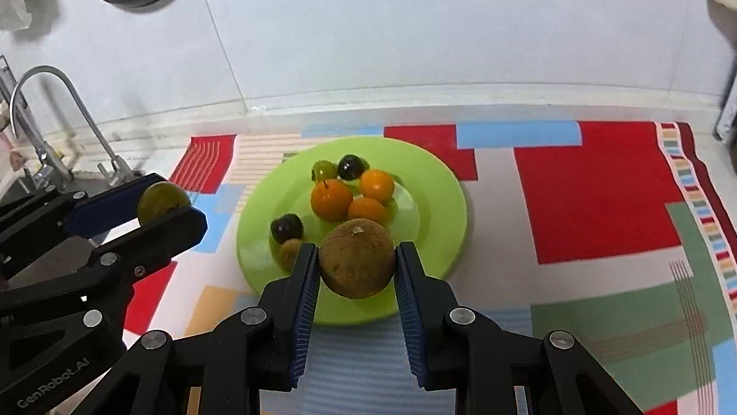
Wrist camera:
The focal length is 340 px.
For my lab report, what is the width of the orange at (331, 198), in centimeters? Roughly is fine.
4
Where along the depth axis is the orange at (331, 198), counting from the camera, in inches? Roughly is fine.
12
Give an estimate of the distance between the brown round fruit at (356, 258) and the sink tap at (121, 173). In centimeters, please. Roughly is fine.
50
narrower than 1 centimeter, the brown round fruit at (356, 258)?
no
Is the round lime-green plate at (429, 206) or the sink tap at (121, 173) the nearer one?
round lime-green plate
